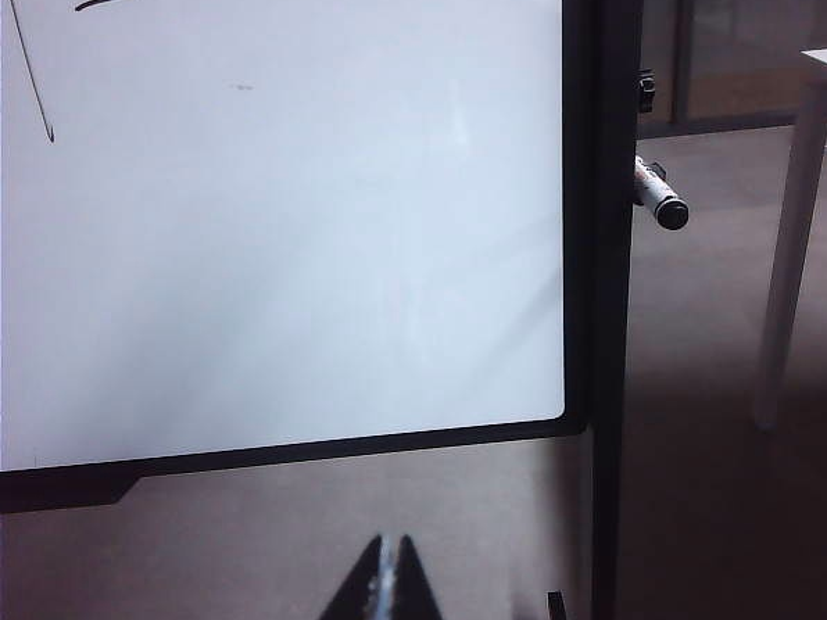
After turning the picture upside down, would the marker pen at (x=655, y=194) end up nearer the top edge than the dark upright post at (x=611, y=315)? no
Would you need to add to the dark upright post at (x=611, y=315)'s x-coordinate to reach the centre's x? no
